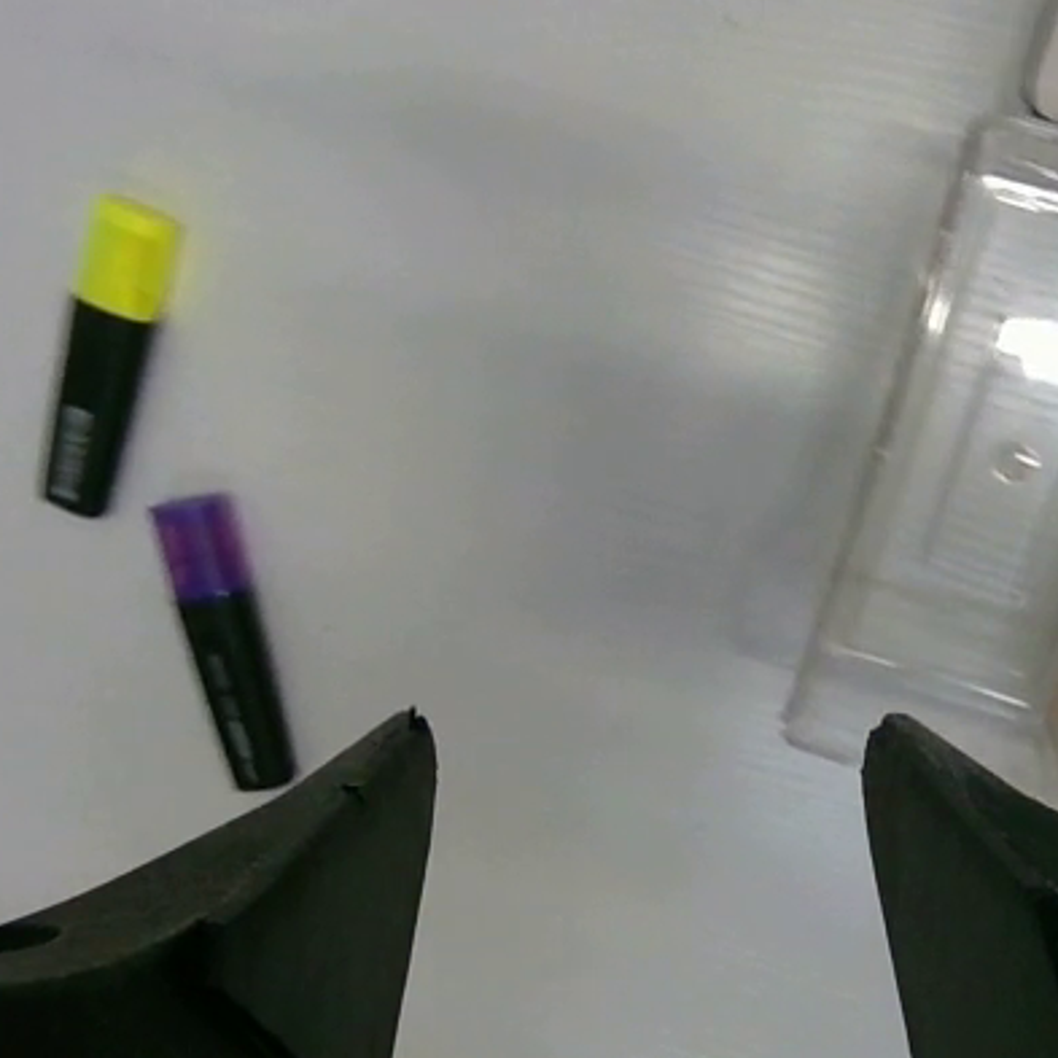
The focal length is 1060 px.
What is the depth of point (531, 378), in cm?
33.0
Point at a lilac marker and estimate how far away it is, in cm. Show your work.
Location: (203, 550)
Endpoints: (189, 653), (262, 633)
Span in the image = √((262 - 189)² + (653 - 633)²) = 76 px
True span ≈ 2.5 cm
Depth = focal length × true span / span in the image = 1060 × 2.5 / 76 = 34.9 cm
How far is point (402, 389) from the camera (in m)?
0.338
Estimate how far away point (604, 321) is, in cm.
32.2
